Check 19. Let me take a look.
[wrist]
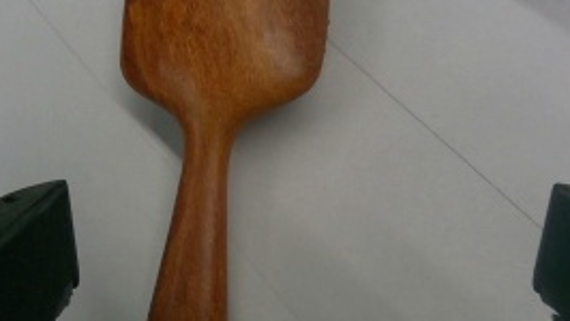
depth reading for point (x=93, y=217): 7.7 inches.
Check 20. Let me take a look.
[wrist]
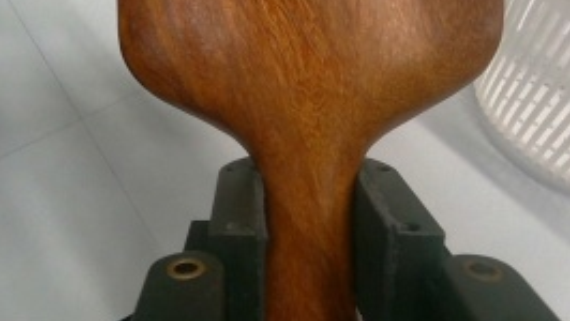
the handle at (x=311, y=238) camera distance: 3.3 inches.
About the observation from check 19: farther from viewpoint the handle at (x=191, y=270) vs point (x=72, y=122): Point (x=72, y=122).
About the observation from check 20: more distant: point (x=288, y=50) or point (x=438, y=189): Point (x=438, y=189).
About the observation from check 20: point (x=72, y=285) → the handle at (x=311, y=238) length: 7.0 inches.
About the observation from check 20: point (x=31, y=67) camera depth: 11.7 inches.
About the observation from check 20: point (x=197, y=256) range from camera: 2.8 inches.
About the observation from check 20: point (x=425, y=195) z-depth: 9.9 inches.
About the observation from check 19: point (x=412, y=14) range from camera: 8.6 inches.
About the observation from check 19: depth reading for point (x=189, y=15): 6.9 inches.
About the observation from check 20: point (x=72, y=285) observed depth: 8.5 inches.
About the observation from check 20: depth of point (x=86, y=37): 12.4 inches.
